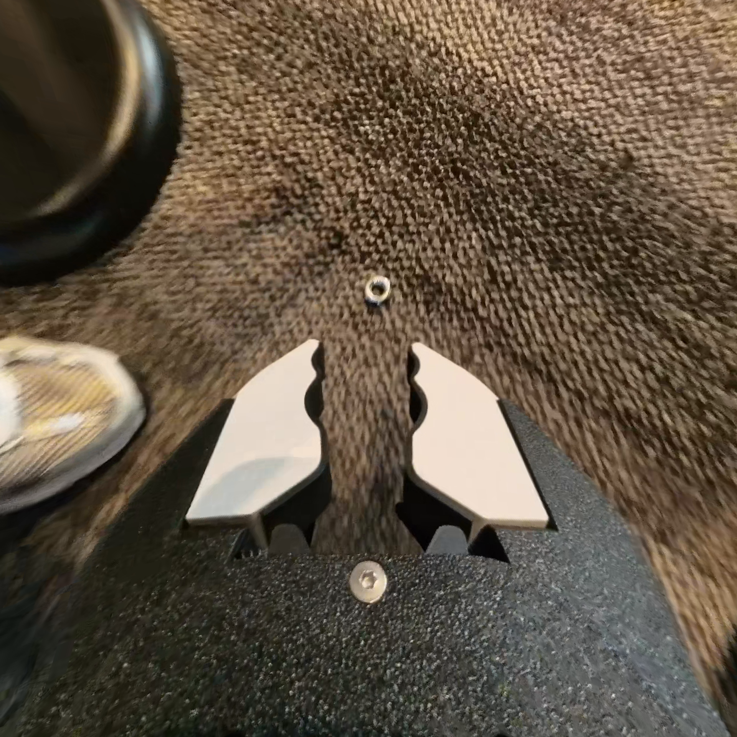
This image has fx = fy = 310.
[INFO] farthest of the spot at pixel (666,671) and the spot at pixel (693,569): The spot at pixel (693,569)
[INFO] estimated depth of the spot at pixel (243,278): 22 centimetres
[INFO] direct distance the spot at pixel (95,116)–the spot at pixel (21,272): 12 centimetres
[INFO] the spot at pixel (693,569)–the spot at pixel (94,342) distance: 43 centimetres
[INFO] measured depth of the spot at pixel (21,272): 22 centimetres
